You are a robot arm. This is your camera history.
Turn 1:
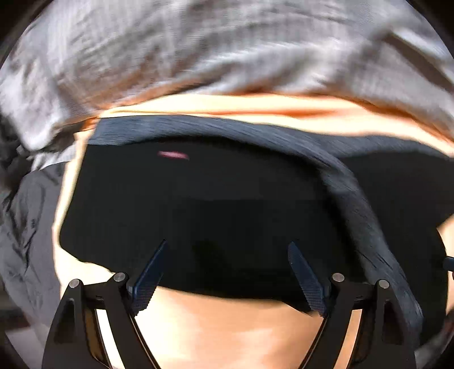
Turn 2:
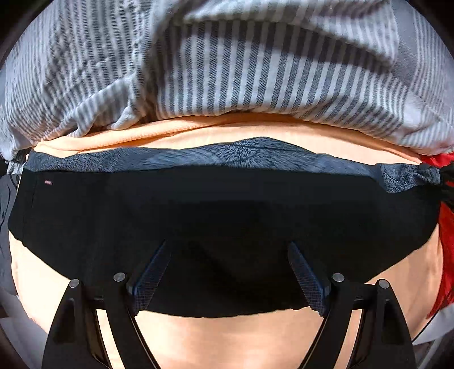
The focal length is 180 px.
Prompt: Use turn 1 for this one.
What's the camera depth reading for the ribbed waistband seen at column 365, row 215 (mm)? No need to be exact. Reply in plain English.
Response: The ribbed waistband seen at column 365, row 215 lies at roughly 132 millimetres from the camera.

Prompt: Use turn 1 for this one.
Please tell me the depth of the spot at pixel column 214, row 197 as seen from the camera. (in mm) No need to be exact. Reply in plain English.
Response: The camera sees the spot at pixel column 214, row 197 at a depth of 155 millimetres.

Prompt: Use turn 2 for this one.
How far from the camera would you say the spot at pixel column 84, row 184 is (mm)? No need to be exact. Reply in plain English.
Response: The spot at pixel column 84, row 184 sits 175 millimetres from the camera.

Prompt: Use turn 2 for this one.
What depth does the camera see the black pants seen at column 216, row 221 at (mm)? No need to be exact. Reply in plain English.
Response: The black pants seen at column 216, row 221 appear at a camera distance of 154 millimetres.

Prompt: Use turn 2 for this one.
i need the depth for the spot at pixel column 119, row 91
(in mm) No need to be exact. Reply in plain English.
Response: The spot at pixel column 119, row 91 sits 169 millimetres from the camera.

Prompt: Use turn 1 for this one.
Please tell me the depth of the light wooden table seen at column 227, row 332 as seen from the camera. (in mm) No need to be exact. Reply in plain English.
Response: The image puts the light wooden table seen at column 227, row 332 at a depth of 126 millimetres.

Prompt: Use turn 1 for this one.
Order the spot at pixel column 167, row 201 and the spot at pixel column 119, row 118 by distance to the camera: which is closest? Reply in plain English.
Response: From the camera's viewpoint, the closer of the spot at pixel column 167, row 201 and the spot at pixel column 119, row 118 is the spot at pixel column 167, row 201.

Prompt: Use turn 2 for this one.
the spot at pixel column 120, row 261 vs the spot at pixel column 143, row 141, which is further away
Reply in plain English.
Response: Of the spot at pixel column 120, row 261 and the spot at pixel column 143, row 141, the more distant from the viewpoint is the spot at pixel column 143, row 141.

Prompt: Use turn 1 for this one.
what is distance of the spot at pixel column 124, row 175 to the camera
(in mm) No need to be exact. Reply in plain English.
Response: The spot at pixel column 124, row 175 has a depth from the camera of 170 millimetres.

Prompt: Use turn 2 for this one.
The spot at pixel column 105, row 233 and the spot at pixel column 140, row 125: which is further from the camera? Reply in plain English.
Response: Looking at the spot at pixel column 105, row 233 and the spot at pixel column 140, row 125, the one further back is the spot at pixel column 140, row 125.

